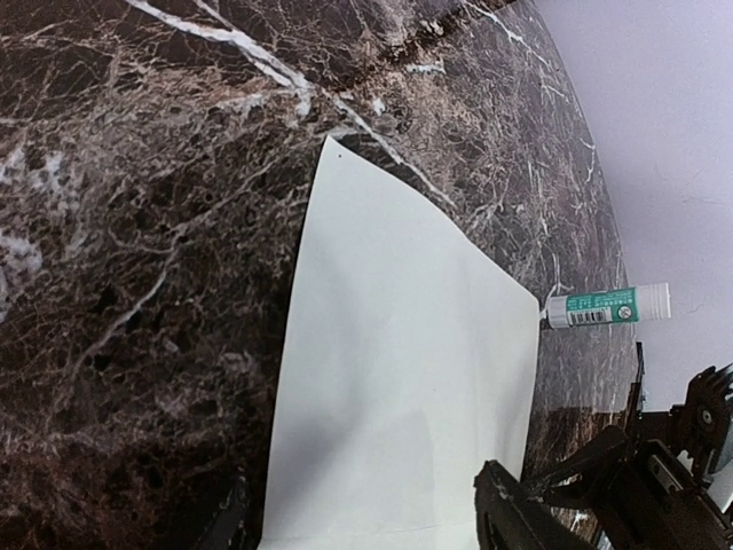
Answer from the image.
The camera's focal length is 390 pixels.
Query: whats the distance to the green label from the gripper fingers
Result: 0.213 m
